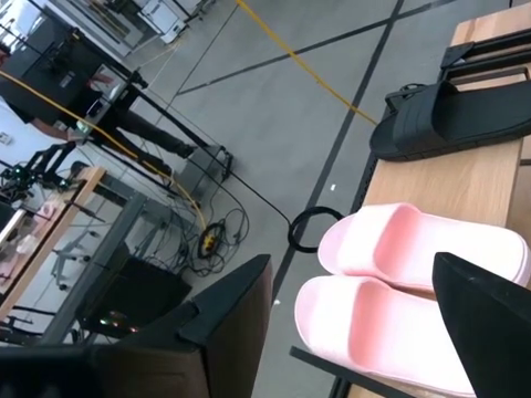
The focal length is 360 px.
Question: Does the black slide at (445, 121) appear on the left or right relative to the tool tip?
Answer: right

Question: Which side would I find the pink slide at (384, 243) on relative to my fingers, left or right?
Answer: right

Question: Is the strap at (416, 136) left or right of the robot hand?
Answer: right

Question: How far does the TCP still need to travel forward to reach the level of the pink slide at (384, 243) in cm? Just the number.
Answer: 26.8

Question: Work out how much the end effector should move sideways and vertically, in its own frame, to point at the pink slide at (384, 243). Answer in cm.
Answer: right: 6.4, down: 12.6

